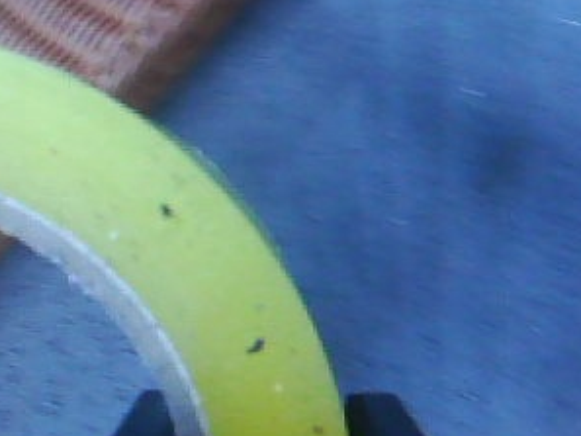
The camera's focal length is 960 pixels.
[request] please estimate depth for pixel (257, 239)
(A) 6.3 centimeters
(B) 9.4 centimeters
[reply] (B)
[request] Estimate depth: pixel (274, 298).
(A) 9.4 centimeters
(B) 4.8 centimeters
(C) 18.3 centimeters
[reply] (A)
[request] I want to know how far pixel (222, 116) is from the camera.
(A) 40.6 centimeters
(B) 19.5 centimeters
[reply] (A)
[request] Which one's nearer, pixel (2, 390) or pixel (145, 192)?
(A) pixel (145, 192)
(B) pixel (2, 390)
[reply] (A)
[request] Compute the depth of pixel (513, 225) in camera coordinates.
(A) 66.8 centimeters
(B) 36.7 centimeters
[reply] (B)
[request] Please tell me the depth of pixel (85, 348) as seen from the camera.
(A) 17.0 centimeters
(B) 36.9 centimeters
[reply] (B)
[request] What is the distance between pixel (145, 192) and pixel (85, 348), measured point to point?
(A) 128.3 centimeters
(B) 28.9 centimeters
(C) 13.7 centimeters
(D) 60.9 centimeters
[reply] (B)
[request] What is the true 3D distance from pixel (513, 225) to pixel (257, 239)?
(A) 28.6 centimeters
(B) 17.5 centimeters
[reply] (A)
